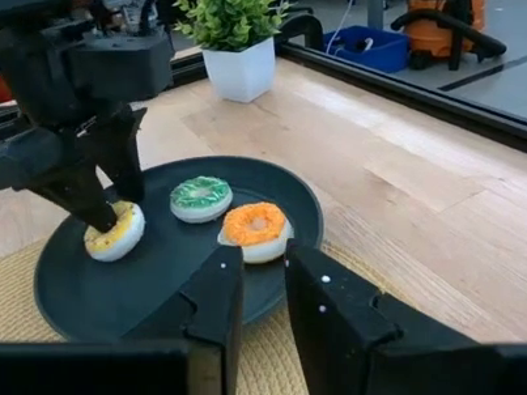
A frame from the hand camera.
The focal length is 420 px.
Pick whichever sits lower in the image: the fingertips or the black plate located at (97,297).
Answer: the black plate located at (97,297)
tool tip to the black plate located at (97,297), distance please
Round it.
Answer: 20 cm
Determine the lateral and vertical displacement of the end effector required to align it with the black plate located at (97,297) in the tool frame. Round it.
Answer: 9 cm left, 11 cm down
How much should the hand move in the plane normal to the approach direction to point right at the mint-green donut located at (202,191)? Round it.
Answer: 3 cm left, 7 cm down
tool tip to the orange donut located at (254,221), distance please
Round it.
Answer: 18 cm
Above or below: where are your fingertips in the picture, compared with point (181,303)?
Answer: above
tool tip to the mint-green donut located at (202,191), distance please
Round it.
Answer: 22 cm
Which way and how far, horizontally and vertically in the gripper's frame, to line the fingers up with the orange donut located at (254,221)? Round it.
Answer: 1 cm right, 7 cm down
